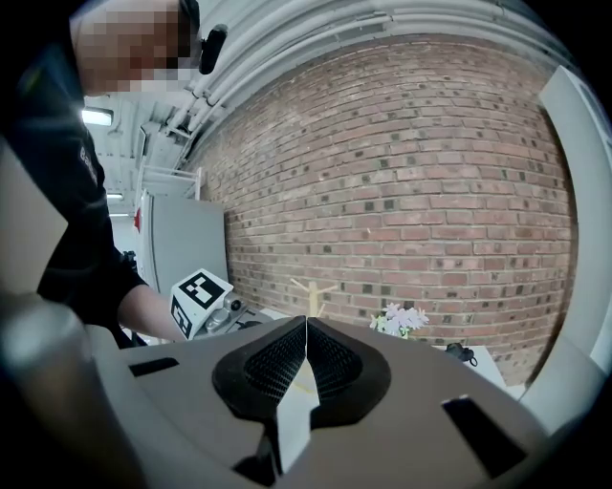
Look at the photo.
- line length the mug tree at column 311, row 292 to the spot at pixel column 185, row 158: 2794 mm
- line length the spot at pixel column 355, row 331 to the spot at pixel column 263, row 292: 934 mm
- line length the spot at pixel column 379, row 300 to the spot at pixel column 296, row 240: 488 mm
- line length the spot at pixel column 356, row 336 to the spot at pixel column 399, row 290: 580 mm
